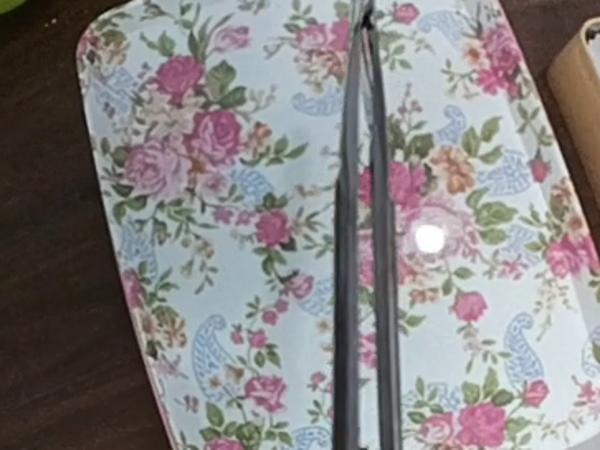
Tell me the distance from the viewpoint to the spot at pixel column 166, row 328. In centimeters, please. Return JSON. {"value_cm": 25.7}
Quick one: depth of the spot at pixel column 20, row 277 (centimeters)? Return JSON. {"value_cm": 27.5}
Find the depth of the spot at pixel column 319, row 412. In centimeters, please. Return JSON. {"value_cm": 24.5}
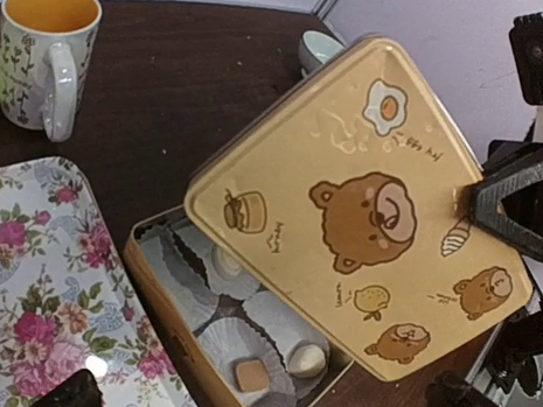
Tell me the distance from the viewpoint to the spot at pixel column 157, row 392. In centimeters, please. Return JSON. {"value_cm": 26.4}
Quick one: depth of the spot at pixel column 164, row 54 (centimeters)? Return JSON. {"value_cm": 48.2}
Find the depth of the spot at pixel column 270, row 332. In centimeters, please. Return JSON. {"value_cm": 34.3}
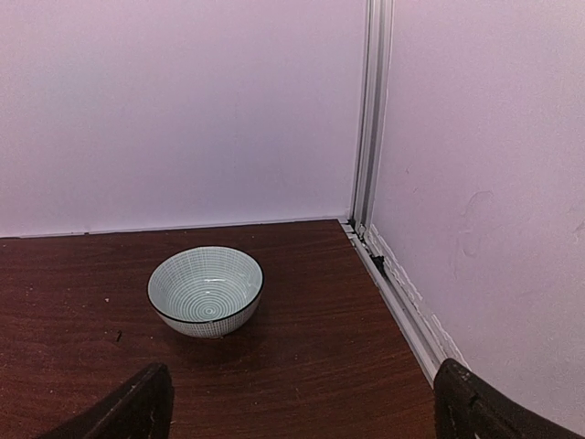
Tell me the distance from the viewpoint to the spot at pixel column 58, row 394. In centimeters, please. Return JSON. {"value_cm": 19.6}
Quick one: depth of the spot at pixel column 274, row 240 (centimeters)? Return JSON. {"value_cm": 45.2}
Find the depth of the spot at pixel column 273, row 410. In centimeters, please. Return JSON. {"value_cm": 22.3}
